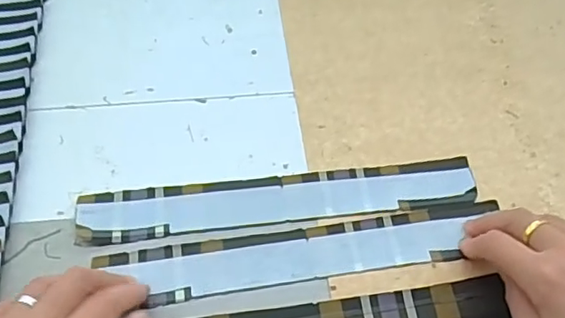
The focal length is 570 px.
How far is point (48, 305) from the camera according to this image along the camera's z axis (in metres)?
0.28

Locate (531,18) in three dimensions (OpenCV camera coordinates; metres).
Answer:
(0.210, -0.118, 0.485)

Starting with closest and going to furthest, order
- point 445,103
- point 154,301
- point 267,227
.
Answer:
point 154,301
point 267,227
point 445,103

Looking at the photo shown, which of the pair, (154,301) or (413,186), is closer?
(154,301)

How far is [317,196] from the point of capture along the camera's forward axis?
0.38m

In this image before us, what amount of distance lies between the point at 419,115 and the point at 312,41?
0.339 feet

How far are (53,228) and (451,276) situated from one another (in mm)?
249

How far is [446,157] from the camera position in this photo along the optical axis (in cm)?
40.7

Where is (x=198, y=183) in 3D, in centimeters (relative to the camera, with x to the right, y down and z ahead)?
(-5.6, 1.6, 38.3)

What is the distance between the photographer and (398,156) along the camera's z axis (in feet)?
1.33

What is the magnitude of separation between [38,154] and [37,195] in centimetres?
3.1

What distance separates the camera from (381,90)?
0.43 meters

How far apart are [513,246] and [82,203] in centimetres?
26.0

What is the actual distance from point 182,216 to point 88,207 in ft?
0.20

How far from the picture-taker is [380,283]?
1.148 feet

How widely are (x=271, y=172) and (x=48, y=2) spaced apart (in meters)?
0.23

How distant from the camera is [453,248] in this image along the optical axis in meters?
0.36

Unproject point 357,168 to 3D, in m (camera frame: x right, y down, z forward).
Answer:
(0.052, 0.007, 0.395)

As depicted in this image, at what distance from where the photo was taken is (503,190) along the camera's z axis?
39.2 cm

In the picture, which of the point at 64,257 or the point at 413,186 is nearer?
the point at 64,257

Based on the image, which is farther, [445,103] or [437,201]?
[445,103]

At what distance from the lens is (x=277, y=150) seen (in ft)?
1.32

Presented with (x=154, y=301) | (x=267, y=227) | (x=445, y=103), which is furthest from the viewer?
(x=445, y=103)
